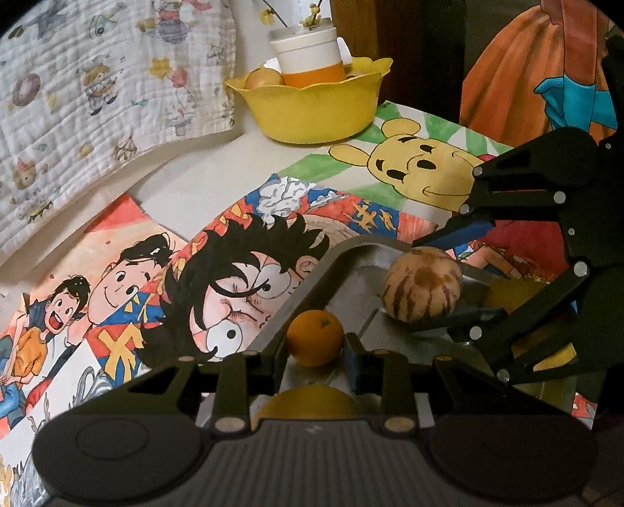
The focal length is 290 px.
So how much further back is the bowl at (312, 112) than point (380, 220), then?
About 55 millimetres.

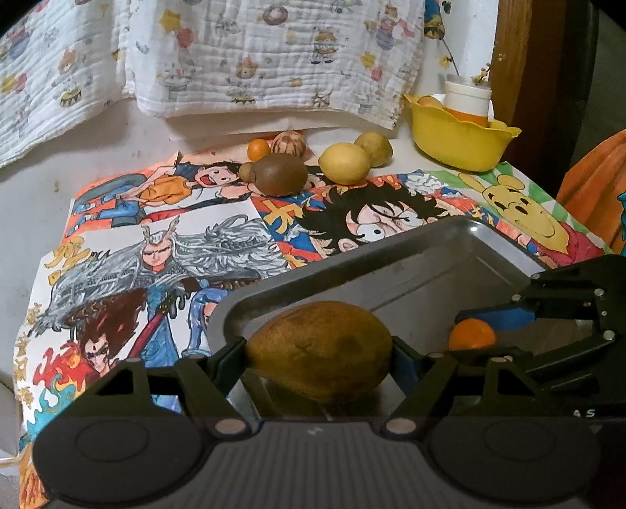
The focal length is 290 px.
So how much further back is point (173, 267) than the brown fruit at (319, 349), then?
About 105 millimetres.

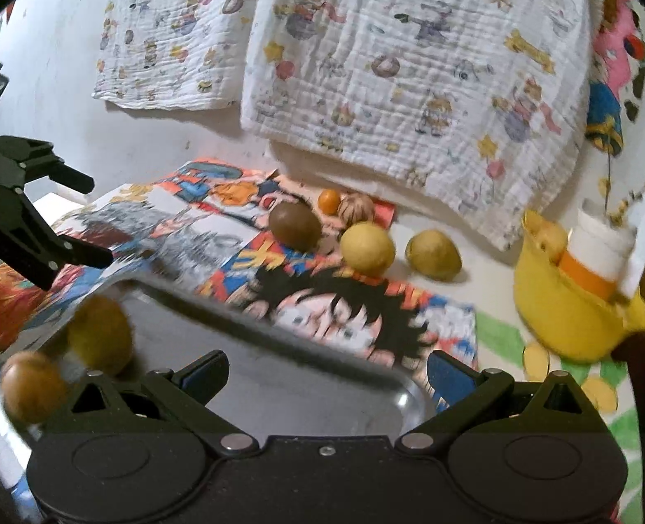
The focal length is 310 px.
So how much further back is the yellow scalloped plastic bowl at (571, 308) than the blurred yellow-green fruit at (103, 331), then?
About 61 millimetres.

